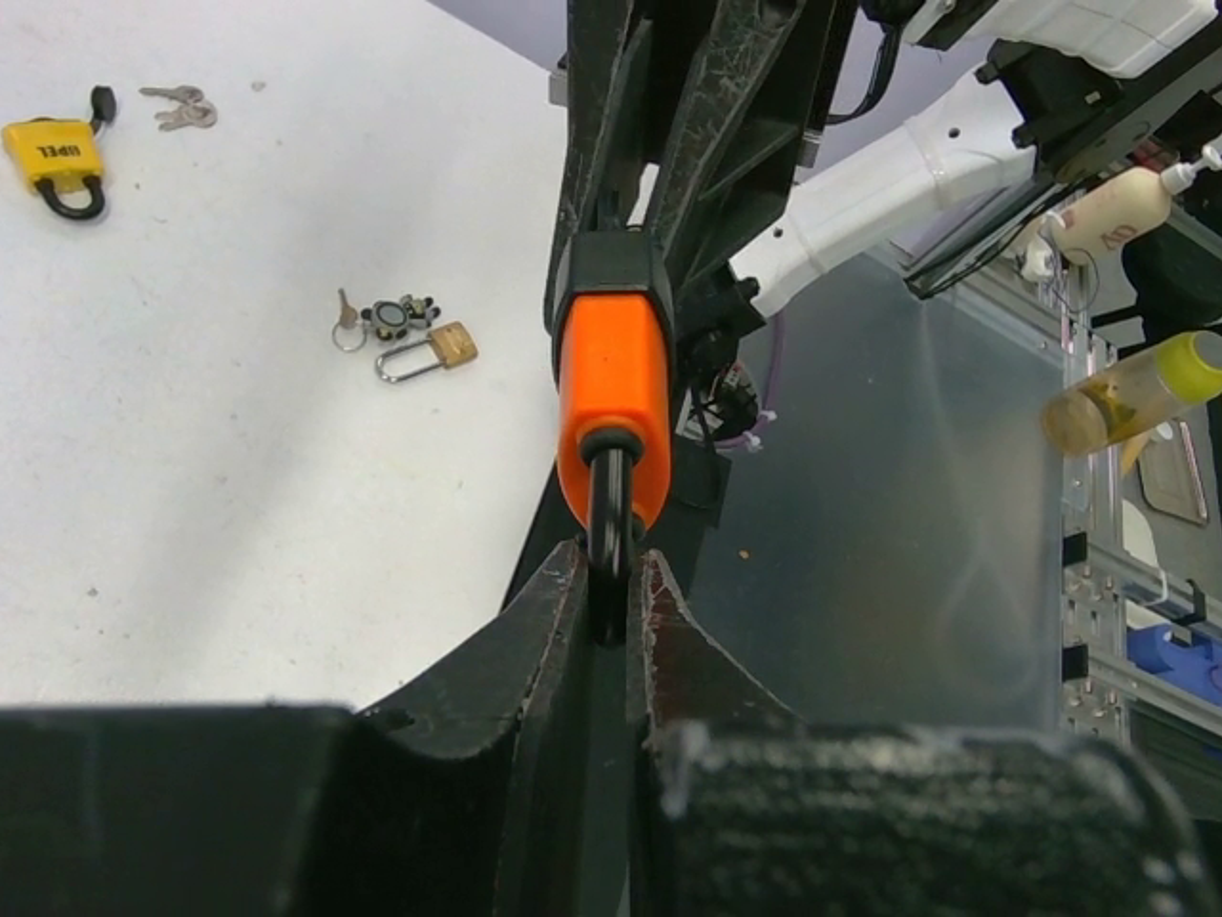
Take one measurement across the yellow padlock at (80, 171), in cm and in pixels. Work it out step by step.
Actual size ≈ 6.0 cm
Endpoints: (59, 121), (98, 213)
Size in the image = √((98 − 59)² + (213 − 121)²) = 100 px
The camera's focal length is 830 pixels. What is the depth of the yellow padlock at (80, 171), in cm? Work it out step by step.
Depth = focal length × actual size / size in the image = 830 × 6.0 / 100 = 49.8 cm
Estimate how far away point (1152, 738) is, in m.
0.792
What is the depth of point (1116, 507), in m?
0.860
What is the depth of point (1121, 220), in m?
1.005
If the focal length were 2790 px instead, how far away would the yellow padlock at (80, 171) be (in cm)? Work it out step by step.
Depth = focal length × actual size / size in the image = 2790 × 6.0 / 100 = 167.4 cm
